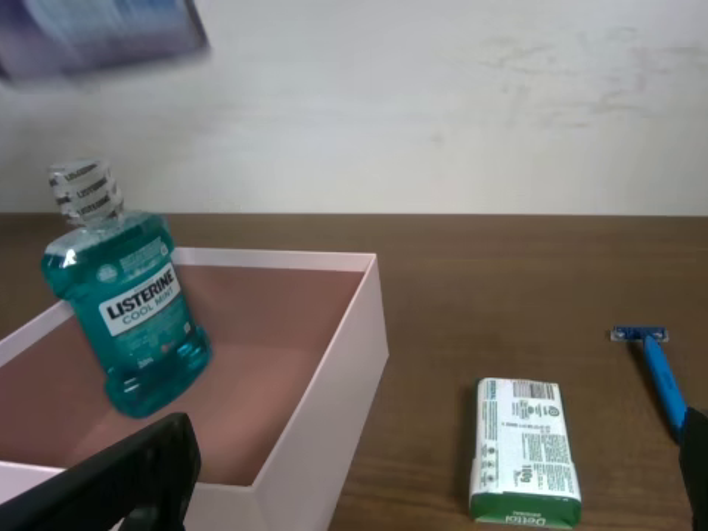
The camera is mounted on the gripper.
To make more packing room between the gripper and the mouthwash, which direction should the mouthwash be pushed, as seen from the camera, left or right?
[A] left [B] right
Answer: [A] left
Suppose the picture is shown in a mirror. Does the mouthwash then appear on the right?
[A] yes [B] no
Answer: [A] yes
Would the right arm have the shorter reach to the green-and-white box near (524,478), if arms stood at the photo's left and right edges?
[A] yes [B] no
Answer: [A] yes
